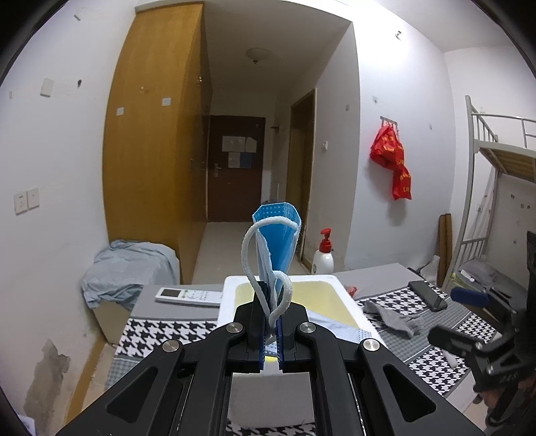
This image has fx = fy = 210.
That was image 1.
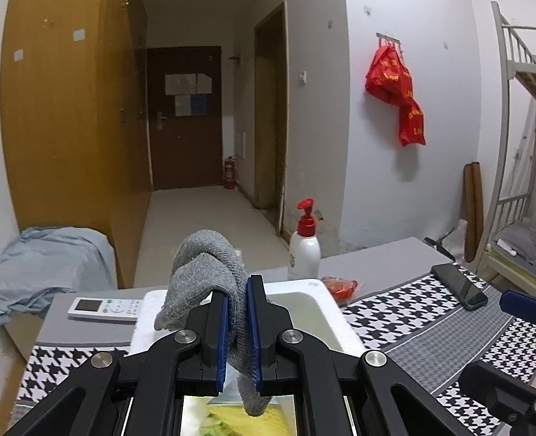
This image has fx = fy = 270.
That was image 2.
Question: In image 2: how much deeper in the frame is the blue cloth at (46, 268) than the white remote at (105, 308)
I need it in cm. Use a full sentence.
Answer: The additional distance from the camera to the blue cloth at (46, 268), beyond the white remote at (105, 308), is 45.0 cm.

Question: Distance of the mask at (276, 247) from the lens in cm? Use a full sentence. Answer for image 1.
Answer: Looking through the camera, the mask at (276, 247) is about 8.8 cm away.

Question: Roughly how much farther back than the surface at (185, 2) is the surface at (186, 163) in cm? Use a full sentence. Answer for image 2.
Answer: From the viewpoint, the surface at (186, 163) is farther than the surface at (185, 2) by approximately 112.8 cm.

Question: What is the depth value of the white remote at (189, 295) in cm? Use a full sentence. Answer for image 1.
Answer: The white remote at (189, 295) lies at roughly 47.6 cm from the camera.

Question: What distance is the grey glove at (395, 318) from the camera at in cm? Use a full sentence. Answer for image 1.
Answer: By my estimate, the grey glove at (395, 318) is 41.3 cm from the camera.

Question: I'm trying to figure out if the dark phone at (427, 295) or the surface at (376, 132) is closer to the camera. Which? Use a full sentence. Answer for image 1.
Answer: The nearer to the camera, of the dark phone at (427, 295) and the surface at (376, 132), is the dark phone at (427, 295).

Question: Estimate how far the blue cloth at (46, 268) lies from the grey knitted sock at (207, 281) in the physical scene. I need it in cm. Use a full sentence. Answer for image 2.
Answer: Going straight from the grey knitted sock at (207, 281) to the blue cloth at (46, 268) covers 117.4 cm.

